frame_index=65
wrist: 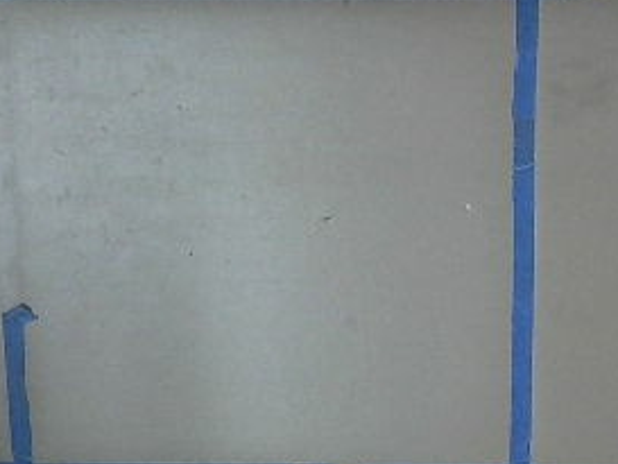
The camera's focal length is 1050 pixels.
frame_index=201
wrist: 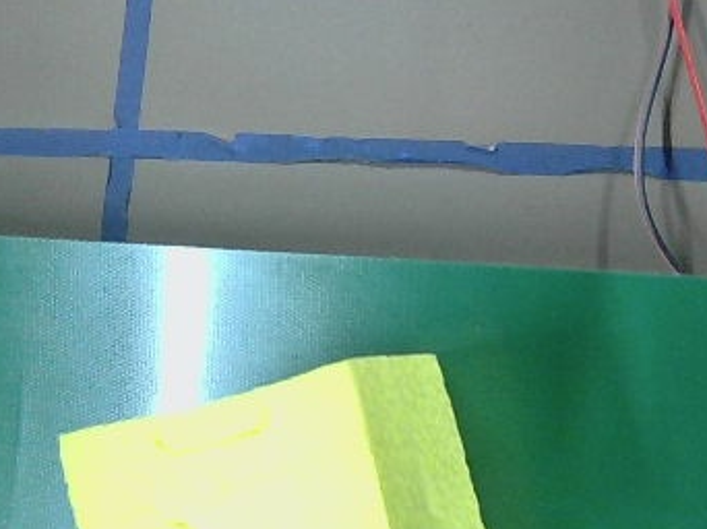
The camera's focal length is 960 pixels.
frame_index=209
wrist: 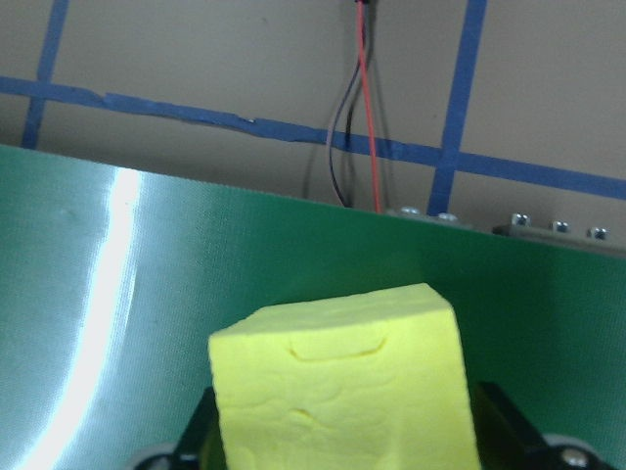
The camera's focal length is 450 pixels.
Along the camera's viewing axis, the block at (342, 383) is 13 cm out.
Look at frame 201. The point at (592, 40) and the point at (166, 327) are 16 cm apart.
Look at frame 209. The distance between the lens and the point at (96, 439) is 18 cm.
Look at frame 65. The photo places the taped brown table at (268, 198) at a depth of 51 cm.
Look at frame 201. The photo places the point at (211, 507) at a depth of 18 cm.
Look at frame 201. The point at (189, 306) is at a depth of 24 cm.
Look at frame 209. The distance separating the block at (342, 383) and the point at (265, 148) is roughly 15 cm.
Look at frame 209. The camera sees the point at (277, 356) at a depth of 13 cm.
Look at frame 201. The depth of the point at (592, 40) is 29 cm.
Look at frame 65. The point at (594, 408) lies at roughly 51 cm from the camera.
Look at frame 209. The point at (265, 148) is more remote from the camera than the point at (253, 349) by 11 cm.
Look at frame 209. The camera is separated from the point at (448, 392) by 13 cm.
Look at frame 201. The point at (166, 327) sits 25 cm from the camera.
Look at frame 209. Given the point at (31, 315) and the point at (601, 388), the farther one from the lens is the point at (31, 315).
